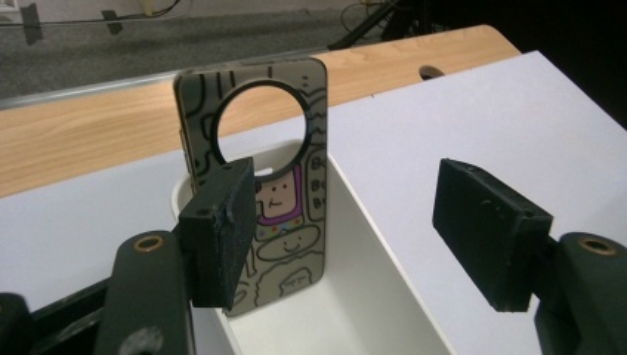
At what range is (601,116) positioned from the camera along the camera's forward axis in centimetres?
51.0

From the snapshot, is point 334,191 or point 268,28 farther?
point 268,28

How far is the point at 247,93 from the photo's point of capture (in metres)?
0.37

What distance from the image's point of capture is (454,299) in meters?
0.28

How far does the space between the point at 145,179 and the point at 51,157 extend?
0.296 feet

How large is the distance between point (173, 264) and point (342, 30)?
1.78m

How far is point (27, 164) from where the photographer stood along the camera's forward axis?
267 mm

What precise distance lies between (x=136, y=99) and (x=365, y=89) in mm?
274

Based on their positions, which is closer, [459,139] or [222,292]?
[222,292]

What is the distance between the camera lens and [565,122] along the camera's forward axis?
476 millimetres

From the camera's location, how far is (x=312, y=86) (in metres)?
0.17

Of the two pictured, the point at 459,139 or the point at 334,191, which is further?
the point at 459,139

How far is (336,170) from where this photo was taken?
199 millimetres

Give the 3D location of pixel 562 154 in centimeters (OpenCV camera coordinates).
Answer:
(33.8, -3.1, 43.2)

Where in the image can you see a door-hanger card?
(289, 222)

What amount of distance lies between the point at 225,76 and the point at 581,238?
0.14 metres

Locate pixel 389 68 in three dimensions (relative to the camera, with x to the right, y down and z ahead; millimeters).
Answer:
(111, -159, 468)

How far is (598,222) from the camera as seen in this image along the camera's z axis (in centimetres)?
38.1
